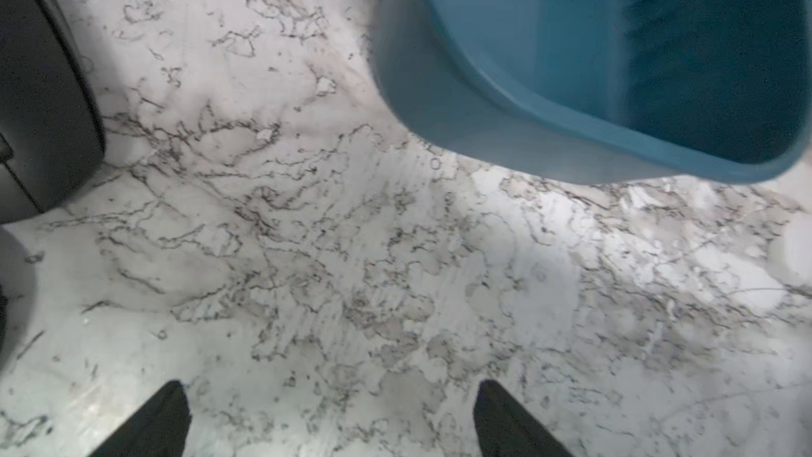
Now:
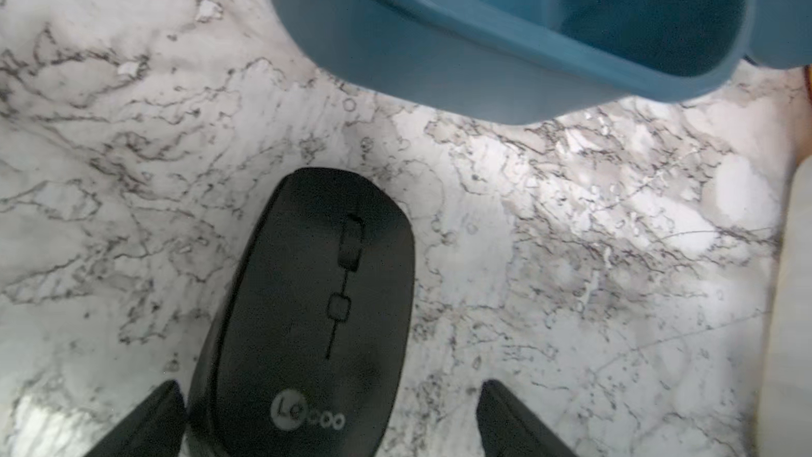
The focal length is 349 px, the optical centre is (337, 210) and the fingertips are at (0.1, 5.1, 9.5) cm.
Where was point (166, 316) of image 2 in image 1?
[286, 339]
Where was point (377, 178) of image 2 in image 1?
[458, 228]
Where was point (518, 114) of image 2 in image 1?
[585, 179]
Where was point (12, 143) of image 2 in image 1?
[181, 194]
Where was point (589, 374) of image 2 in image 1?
[653, 422]
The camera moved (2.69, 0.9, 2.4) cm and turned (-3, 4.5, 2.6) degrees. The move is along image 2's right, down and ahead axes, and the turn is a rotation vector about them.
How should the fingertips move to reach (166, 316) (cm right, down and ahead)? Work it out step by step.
Match in image 1: (286, 339)
Lens distortion: small
With the camera's turn undone = (286, 339) rotated by (3, -4.5, -2.6) degrees = (264, 323)
Shift in x = 264 - 166 = 98 px
Pixels from centre = 264 - 337 = -73 px
Depth = (focal length · move right - pixels from centre · move ahead) / shift = (349 · 2.69 - (-73) · 2.4) / 98 = (938.81 - (-175.2)) / 98 = 1114.01 / 98 = 11.4 cm
Right of the camera ≈ -5.5 cm
Down from the camera ≈ 3.2 cm
Offset = (right, down, depth) - fingertips = (-5.5, 3.2, 11.4) - (0.1, 5.1, 9.5) = (-5.6, -1.9, 1.9) cm
Between the fingers? no
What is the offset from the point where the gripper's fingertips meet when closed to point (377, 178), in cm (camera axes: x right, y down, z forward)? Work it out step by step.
Match in image 1: (458, 228)
Lens distortion: small
With the camera's turn undone = (458, 228) rotated by (3, -4.5, -2.6) degrees = (428, 205)
Shift in x = 428 - 377 = 51 px
Pixels from centre = 428 - 337 = 91 px
Depth = (focal length · move right - pixels from centre · move ahead) / shift = (349 · 2.69 - 91 · 2.4) / 51 = (938.81 - 218.4) / 51 = 720.41 / 51 = 14.1 cm
Right of the camera = (x - centre x) · depth / focal length = (377 - 337) · 14.1 / 349 = 1.6 cm
Down from the camera = (y - centre y) · depth / focal length = (178 - 210) · 14.1 / 349 = -1.3 cm
Offset = (right, down, depth) - fingertips = (1.6, -1.3, 14.1) - (0.1, 5.1, 9.5) = (1.5, -6.4, 4.6) cm
Between the fingers? no
